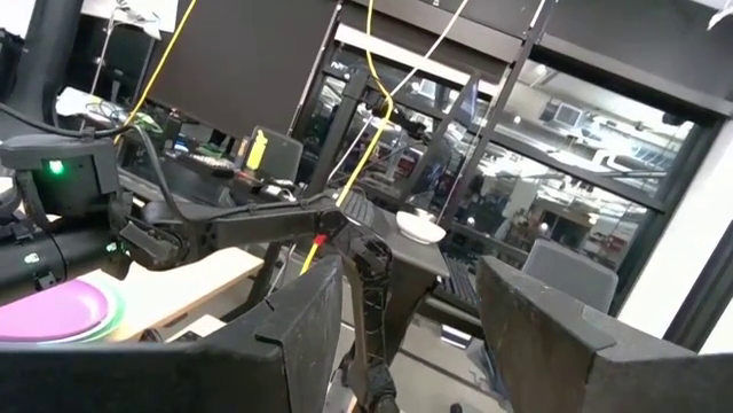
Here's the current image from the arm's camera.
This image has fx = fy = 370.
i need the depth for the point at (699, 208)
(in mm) 2540 mm
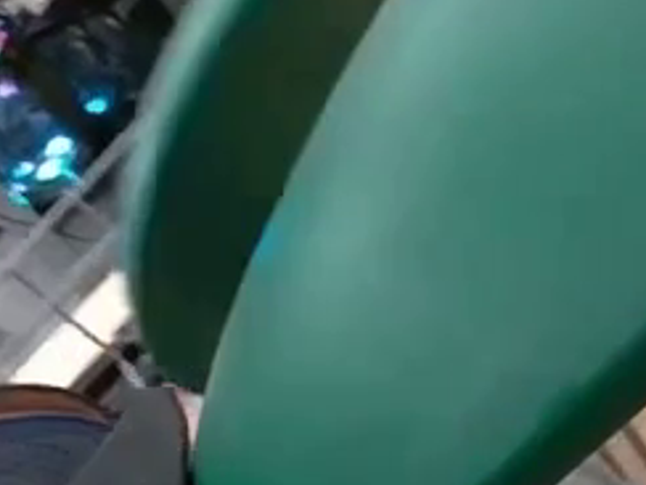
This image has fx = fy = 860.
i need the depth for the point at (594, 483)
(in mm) 381 mm
